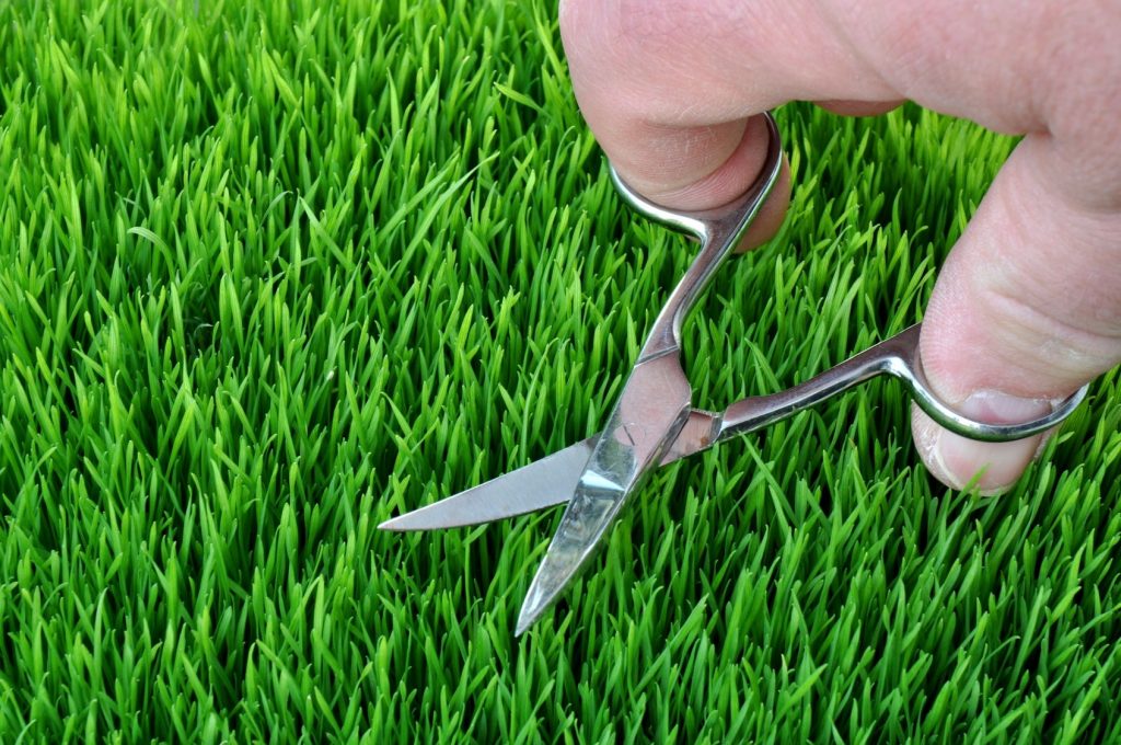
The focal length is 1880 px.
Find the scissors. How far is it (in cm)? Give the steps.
Pixel: (670, 411)
Edge pixels: (384, 528), (917, 327)
Apparent size = sqrt((917 - 384)^2 + (528 - 327)^2) = 570 px
Real size: about 7.6 cm
Depth = focal length * real size / apparent size = 1880 * 7.6 / 570 = 25.1 cm
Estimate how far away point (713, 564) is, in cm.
25.4
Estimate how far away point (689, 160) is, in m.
0.26
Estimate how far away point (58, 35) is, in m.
0.33
